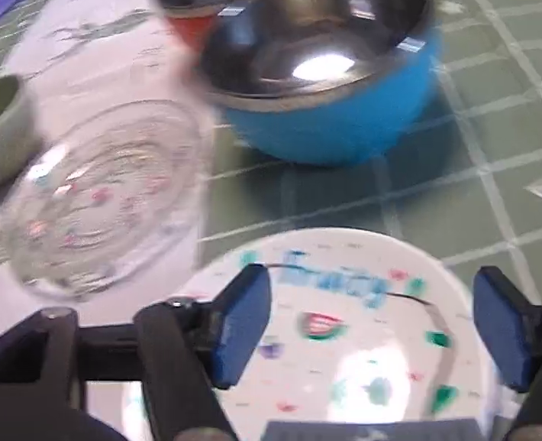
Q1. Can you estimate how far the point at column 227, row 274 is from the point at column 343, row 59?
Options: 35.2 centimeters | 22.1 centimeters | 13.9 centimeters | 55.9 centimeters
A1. 13.9 centimeters

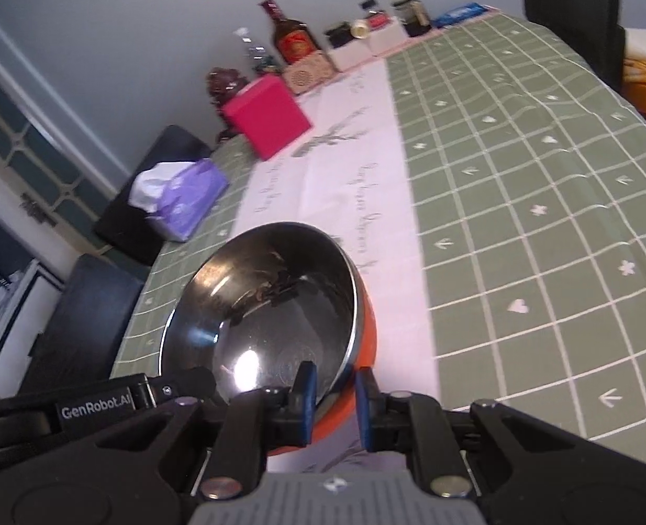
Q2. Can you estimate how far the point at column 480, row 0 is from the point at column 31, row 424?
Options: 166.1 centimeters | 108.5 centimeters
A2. 108.5 centimeters

